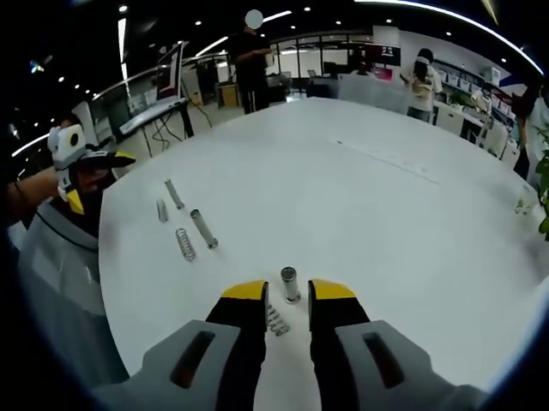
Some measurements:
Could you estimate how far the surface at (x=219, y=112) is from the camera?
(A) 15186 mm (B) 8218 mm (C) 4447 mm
(C)
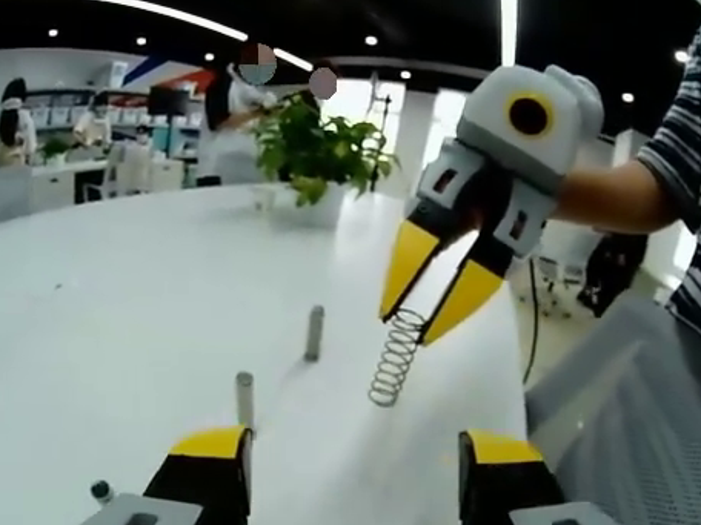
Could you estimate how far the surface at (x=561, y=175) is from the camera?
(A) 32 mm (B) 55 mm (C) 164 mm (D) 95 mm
(C)
